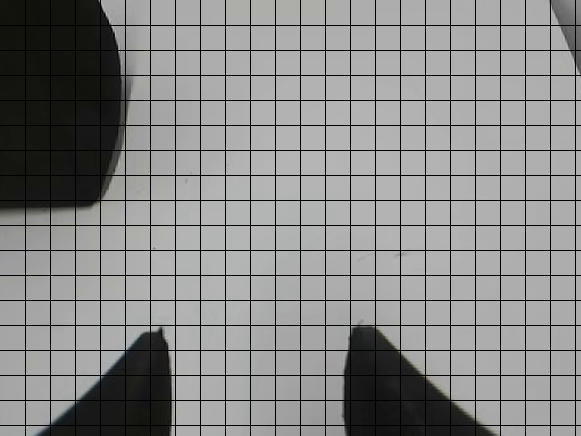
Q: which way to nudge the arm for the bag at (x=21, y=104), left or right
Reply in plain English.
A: Looks like left.
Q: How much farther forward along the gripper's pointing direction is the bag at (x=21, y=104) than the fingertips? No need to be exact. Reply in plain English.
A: 10 inches from the fingertips.
